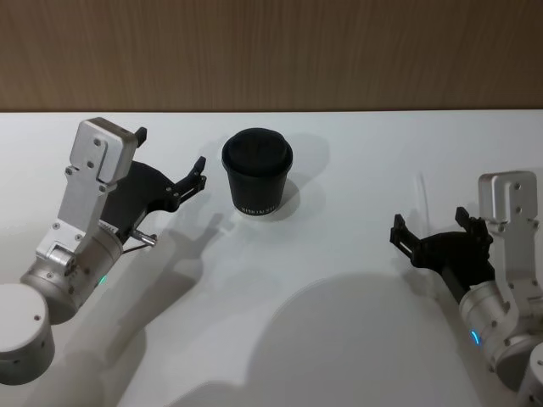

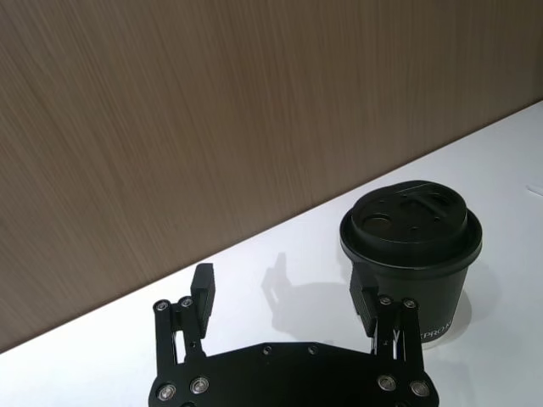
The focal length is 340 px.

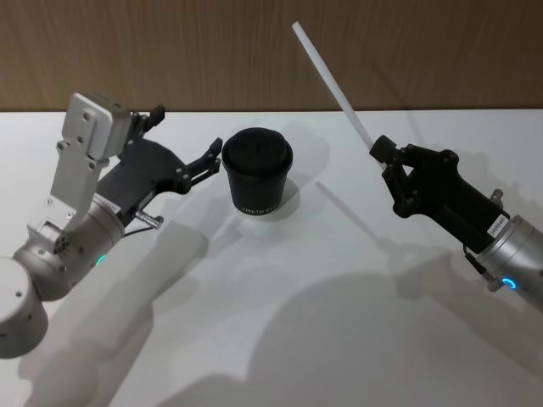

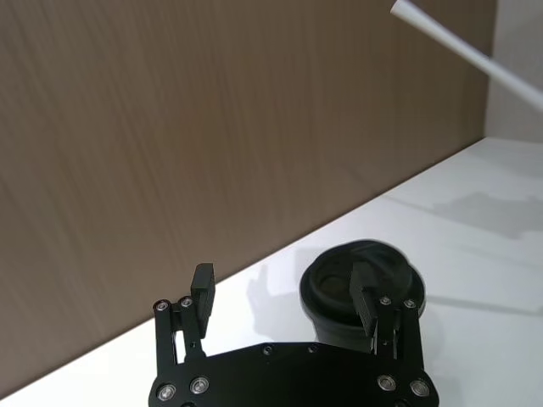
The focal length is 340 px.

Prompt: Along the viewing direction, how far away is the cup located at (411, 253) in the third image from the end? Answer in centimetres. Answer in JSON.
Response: {"estimate_cm": 19.5}

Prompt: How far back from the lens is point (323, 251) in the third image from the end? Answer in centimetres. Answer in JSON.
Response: {"estimate_cm": 37.2}

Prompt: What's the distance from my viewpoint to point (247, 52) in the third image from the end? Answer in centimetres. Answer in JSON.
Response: {"estimate_cm": 34.0}

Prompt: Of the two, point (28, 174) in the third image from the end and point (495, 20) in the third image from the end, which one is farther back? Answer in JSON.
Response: {"estimate": "point (495, 20) in the third image from the end"}

